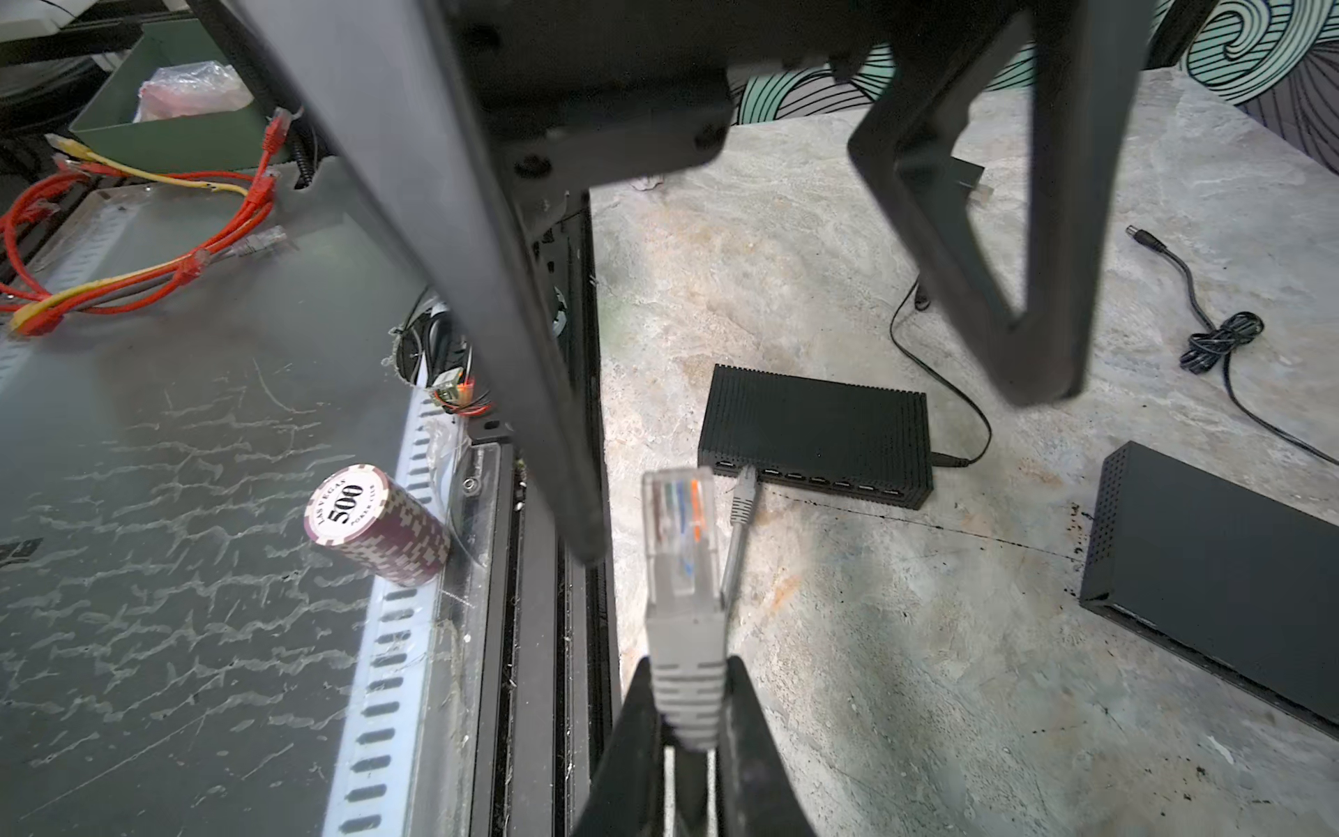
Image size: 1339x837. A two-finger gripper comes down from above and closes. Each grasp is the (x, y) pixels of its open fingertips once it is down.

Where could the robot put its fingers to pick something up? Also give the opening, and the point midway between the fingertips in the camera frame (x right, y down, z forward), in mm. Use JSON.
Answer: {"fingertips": [[336, 582], [423, 478]], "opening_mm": 62, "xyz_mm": [-167, 59, 256]}

